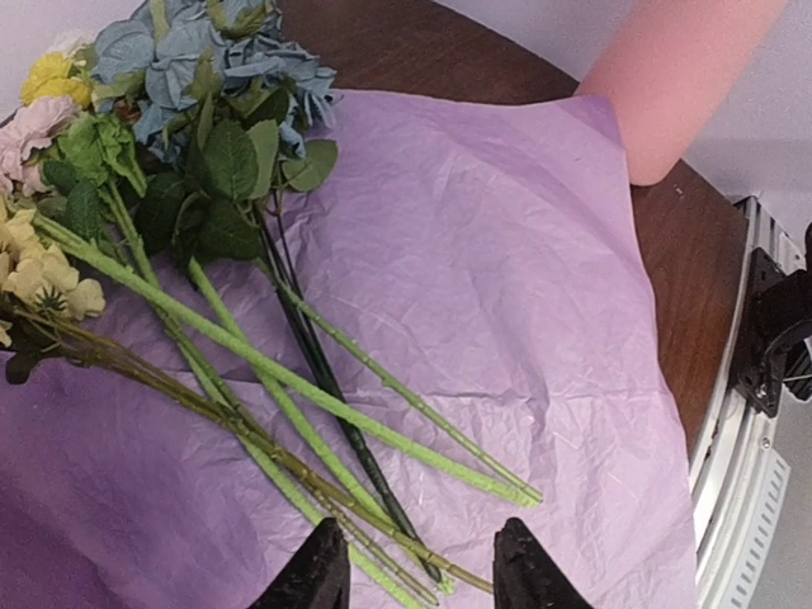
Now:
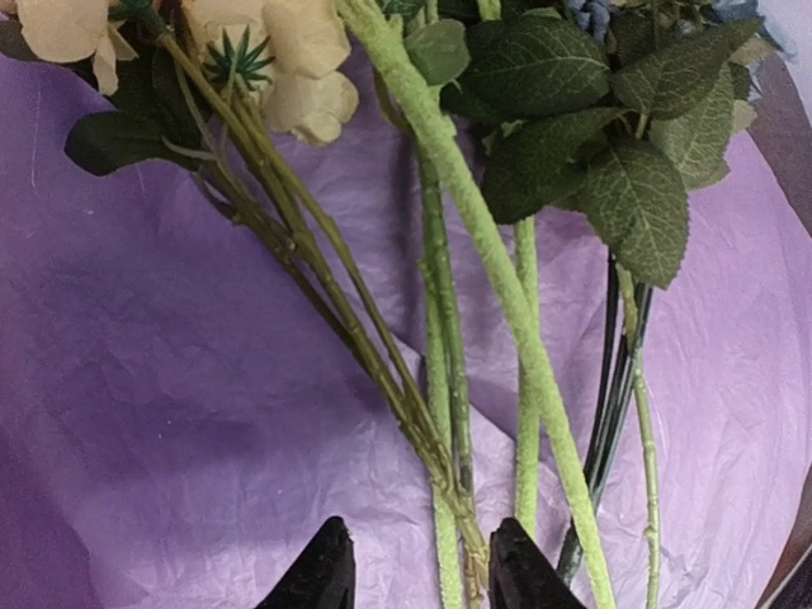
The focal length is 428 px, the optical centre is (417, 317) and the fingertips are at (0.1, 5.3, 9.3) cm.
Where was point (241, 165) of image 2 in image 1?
[73, 340]
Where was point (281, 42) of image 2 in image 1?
[56, 284]
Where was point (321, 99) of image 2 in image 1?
[88, 294]
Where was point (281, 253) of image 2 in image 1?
[112, 368]
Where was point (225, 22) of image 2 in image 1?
[33, 289]
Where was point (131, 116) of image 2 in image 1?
[24, 351]
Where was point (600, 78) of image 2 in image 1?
[179, 189]
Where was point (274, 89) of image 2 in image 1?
[69, 303]
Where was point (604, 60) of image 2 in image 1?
[179, 179]
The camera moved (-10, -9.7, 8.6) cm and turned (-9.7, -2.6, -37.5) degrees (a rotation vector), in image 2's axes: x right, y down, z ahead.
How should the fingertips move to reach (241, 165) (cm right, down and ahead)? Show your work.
Match in image 1: (73, 340)
Lens distortion: too large to triangulate
Estimated depth: about 10.8 cm
Right of the camera: about -4.9 cm
Down from the camera: about -4.2 cm
Offset = (right, down, depth) - fingertips = (-4.9, -4.2, 10.8) - (0.1, 5.3, 9.3) = (-5.0, -9.5, 1.5) cm
Would closing now pinch that exact spot? no
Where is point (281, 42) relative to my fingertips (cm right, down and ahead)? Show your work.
Match in image 1: (56, 284)
Lens distortion: too large to triangulate
Estimated depth: about 8.9 cm
Right of the camera: about -3.5 cm
Down from the camera: about -7.0 cm
Offset = (right, down, depth) - fingertips = (-3.5, -7.0, 8.9) - (0.1, 5.3, 9.3) = (-3.6, -12.3, -0.4) cm
Would closing now pinch that exact spot? no
